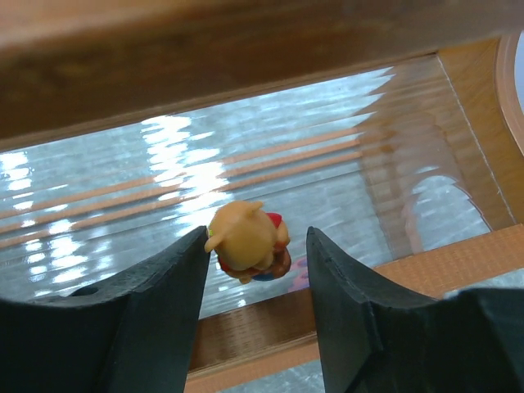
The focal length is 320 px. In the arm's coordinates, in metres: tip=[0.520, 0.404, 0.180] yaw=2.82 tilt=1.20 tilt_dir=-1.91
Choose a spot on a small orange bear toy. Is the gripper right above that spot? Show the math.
Small orange bear toy: pixel (250, 239)
Going straight down, the gripper lands at: (256, 234)
Offset right in the picture ≈ -0.002 m
Offset up in the picture ≈ -0.009 m
Picture right, in the arm's axes = (cos(yaw), sin(yaw)) = (cos(2.82), sin(2.82)) = (-0.949, 0.316)
Picture up, in the arm's axes = (-sin(yaw), cos(yaw)) = (-0.316, -0.949)
Move = offset right * picture right + offset up * picture up = -0.002 * (-0.949, 0.316) + (-0.009) * (-0.316, -0.949) = (0.005, 0.008) m
New position = tip + move = (0.520, 0.404) + (0.005, 0.008) = (0.525, 0.412) m
Distance to move = sqrt(0.005^2 + 0.008^2) = 0.009 m
Lined up (within 0.02 m)? 0.009 < 0.02, so yes
